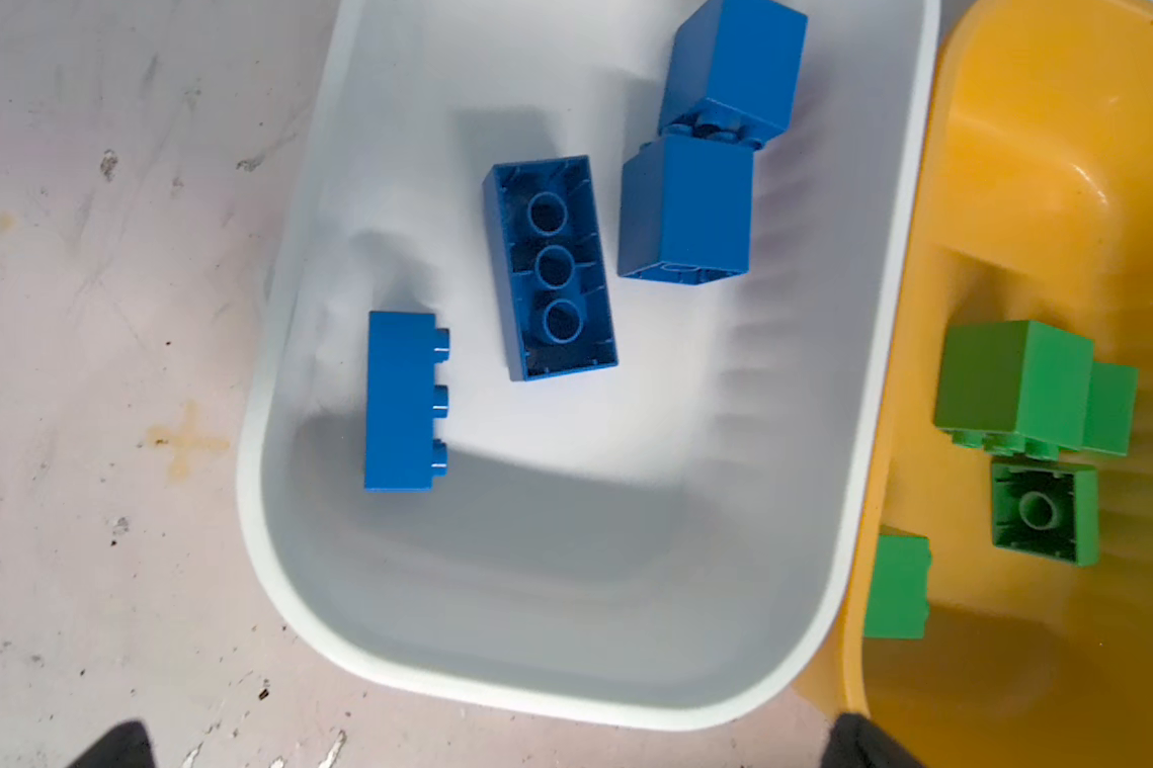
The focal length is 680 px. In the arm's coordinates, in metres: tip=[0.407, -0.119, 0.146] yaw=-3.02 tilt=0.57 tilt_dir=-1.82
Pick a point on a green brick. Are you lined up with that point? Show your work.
Green brick: at (1040, 494)
Where the gripper would land: (389, 536)
Error right in the image ≈ 0.239 m
Error up in the image ≈ 0.007 m
Image right, in the arm's axes = (cos(yaw), sin(yaw)) = (cos(-3.02), sin(-3.02)) = (-0.993, -0.121)
Image up, in the arm's axes = (-sin(yaw), cos(yaw)) = (0.121, -0.993)
Move = error right · image right + error up · image up = 0.239 · (-0.993, -0.121) + 0.007 · (0.121, -0.993) = (-0.236, -0.036) m
Goal = tip + move = (0.407, -0.119) + (-0.236, -0.036) = (0.171, -0.155) m
Length of the move = √((-0.236)² + (-0.036)²) = 0.239 m
Lined up (within 0.02 m)? 0.239 ≥ 0.02, so no
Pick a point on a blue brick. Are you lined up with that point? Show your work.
Blue brick: at (405, 456)
Where the gripper would land: (389, 536)
Error right in the image ≈ 0.001 m
Error up in the image ≈ 0.026 m
Image right, in the arm's axes = (cos(yaw), sin(yaw)) = (cos(-3.02), sin(-3.02)) = (-0.993, -0.121)
Image up, in the arm's axes = (-sin(yaw), cos(yaw)) = (0.121, -0.993)
Move = error right · image right + error up · image up = 0.001 · (-0.993, -0.121) + 0.026 · (0.121, -0.993) = (0.002, -0.026) m
Goal = tip + move = (0.407, -0.119) + (0.002, -0.026) = (0.409, -0.145) m
Length of the move = √(0.002² + (-0.026)²) = 0.026 m
Lined up (within 0.02 m)? 0.026 ≥ 0.02, so no
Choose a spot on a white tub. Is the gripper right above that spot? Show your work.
White tub: at (614, 574)
Where the gripper would land: (389, 536)
Error right in the image ≈ 0.077 m
Error up in the image ≈ -0.015 m
Image right, in the arm's axes = (cos(yaw), sin(yaw)) = (cos(-3.02), sin(-3.02)) = (-0.993, -0.121)
Image up, in the arm's axes = (-sin(yaw), cos(yaw)) = (0.121, -0.993)
Move = error right · image right + error up · image up = 0.077 · (-0.993, -0.121) + (-0.015) · (0.121, -0.993) = (-0.078, 0.006) m
Goal = tip + move = (0.407, -0.119) + (-0.078, 0.006) = (0.329, -0.113) m
Length of the move = √((-0.078)² + 0.006²) = 0.078 m
Lined up (within 0.02 m)? 0.078 ≥ 0.02, so no
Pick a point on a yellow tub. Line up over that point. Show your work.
Yellow tub: at (1128, 207)
Where the gripper would land: (389, 536)
Error right in the image ≈ 0.295 m
Error up in the image ≈ 0.112 m
Image right, in the arm's axes = (cos(yaw), sin(yaw)) = (cos(-3.02), sin(-3.02)) = (-0.993, -0.121)
Image up, in the arm's axes = (-sin(yaw), cos(yaw)) = (0.121, -0.993)
Move = error right · image right + error up · image up = 0.295 · (-0.993, -0.121) + 0.112 · (0.121, -0.993) = (-0.279, -0.147) m
Goal = tip + move = (0.407, -0.119) + (-0.279, -0.147) = (0.128, -0.266) m
Length of the move = √((-0.279)² + (-0.147)²) = 0.315 m
Lined up before the move (within 0.02 m)? 0.315 ≥ 0.02, so no
